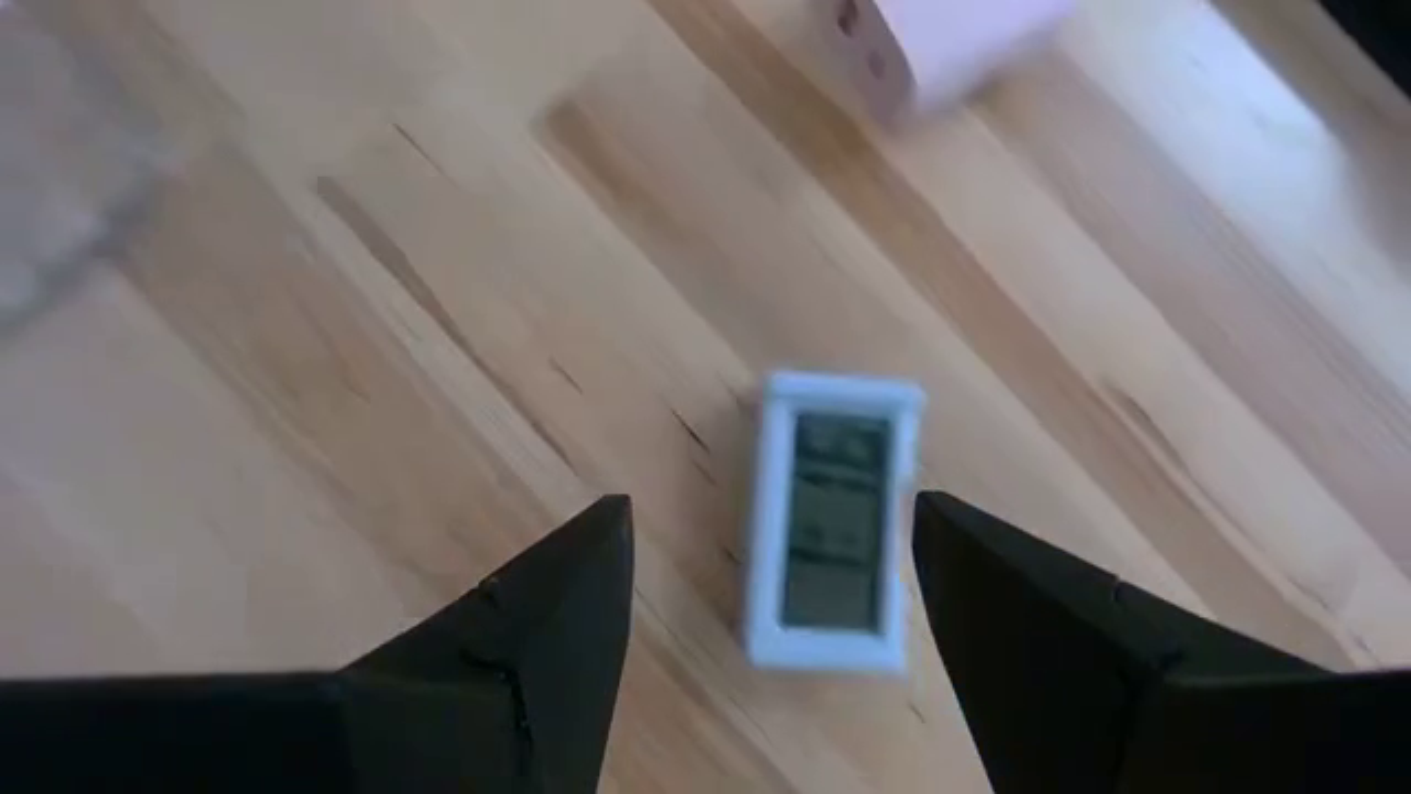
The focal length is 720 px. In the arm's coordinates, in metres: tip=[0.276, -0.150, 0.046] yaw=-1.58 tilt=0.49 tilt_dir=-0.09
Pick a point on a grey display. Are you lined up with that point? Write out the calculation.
Grey display: pixel (834, 550)
Where the gripper would land: (763, 511)
Offset right in the image ≈ 0.015 m
Offset up in the image ≈ -0.008 m
Image right, in the arm's axes = (cos(yaw), sin(yaw)) = (cos(-1.58), sin(-1.58)) = (-0.009, -1.000)
Image up, in the arm's axes = (-sin(yaw), cos(yaw)) = (1.000, -0.009)
Move = offset right × image right + offset up × image up = 0.015 × (-0.009, -1.000) + (-0.008) × (1.000, -0.009) = (-0.008, -0.015) m
Target = tip + move = (0.276, -0.150) + (-0.008, -0.015) = (0.268, -0.165) m
Length of the move = √((-0.008)² + (-0.015)²) = 0.017 m
Lined up (within 0.02 m)? 0.017 < 0.02, so yes
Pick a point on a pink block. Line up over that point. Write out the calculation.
Pink block: pixel (949, 45)
Where the gripper would land: (763, 511)
Offset right in the image ≈ 0.039 m
Offset up in the image ≈ 0.097 m
Image right, in the arm's axes = (cos(yaw), sin(yaw)) = (cos(-1.58), sin(-1.58)) = (-0.009, -1.000)
Image up, in the arm's axes = (-sin(yaw), cos(yaw)) = (1.000, -0.009)
Move = offset right × image right + offset up × image up = 0.039 × (-0.009, -1.000) + 0.097 × (1.000, -0.009) = (0.097, -0.040) m
Target = tip + move = (0.276, -0.150) + (0.097, -0.040) = (0.373, -0.190) m
Length of the move = √(0.097² + (-0.040)²) = 0.105 m
Lined up already (within 0.02 m)? 0.105 ≥ 0.02, so no
